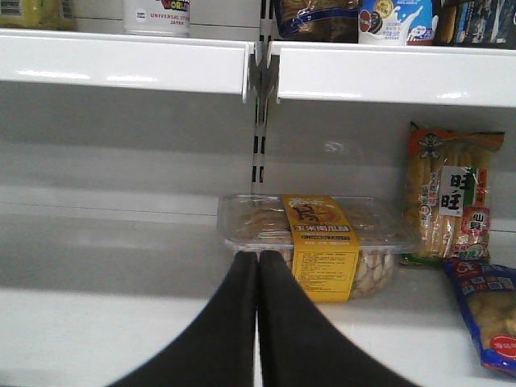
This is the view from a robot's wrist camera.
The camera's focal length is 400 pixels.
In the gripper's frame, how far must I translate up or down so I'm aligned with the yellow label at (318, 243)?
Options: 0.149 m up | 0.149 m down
0.149 m down
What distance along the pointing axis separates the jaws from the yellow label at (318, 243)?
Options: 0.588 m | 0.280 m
0.280 m
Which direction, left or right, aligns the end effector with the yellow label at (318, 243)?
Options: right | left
right
